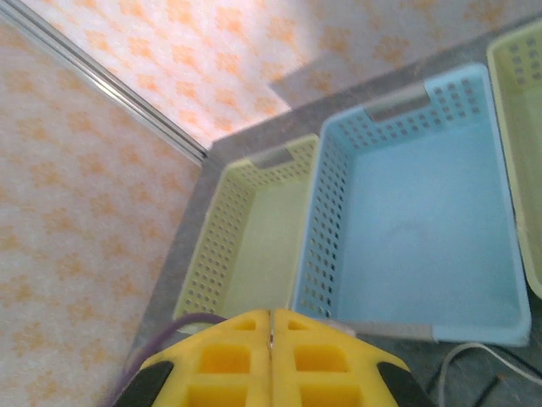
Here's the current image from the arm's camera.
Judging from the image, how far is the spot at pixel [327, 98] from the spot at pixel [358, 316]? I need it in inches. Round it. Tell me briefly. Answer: I'd say 17 inches.
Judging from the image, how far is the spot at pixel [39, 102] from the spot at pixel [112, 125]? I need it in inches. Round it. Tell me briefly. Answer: I'd say 6 inches.
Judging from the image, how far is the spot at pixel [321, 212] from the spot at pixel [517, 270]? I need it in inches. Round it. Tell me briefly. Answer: I'd say 9 inches.
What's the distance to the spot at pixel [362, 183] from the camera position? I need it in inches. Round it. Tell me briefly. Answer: Somewhere near 19 inches.
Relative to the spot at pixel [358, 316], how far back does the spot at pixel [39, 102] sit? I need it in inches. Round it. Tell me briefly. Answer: Around 11 inches, I think.
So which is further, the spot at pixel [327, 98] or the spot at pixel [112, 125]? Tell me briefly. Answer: The spot at pixel [112, 125] is the farther one.
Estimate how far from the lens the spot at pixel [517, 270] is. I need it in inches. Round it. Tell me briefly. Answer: About 10 inches from the camera.
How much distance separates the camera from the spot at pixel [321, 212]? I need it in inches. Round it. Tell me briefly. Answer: I'd say 17 inches.
